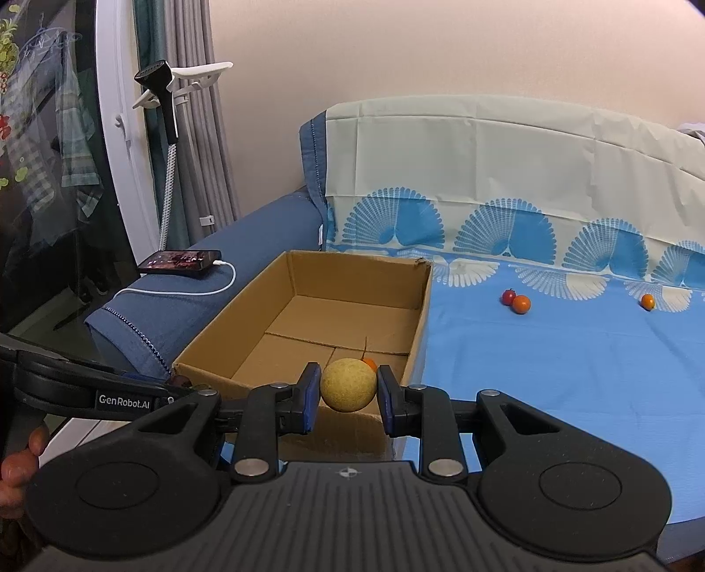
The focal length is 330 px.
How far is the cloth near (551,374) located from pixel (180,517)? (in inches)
around 22 inches
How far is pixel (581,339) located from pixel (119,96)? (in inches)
around 61 inches
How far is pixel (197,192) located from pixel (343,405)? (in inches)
around 41 inches
